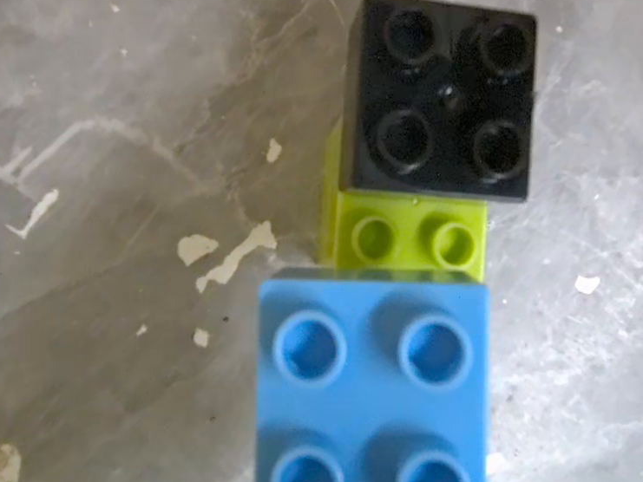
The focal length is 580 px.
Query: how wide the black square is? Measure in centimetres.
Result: 3.6 centimetres
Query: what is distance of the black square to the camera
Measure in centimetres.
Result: 11.1 centimetres
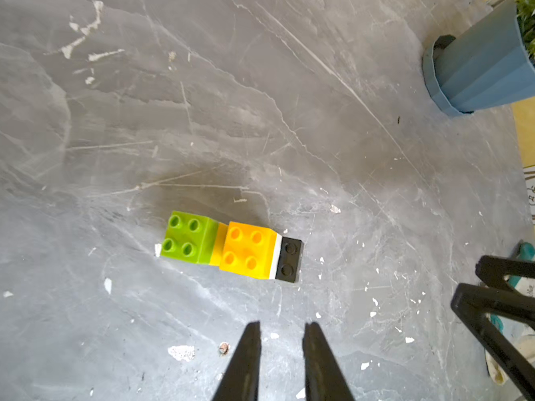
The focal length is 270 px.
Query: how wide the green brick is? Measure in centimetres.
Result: 3.5 centimetres
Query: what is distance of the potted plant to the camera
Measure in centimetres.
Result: 34.3 centimetres
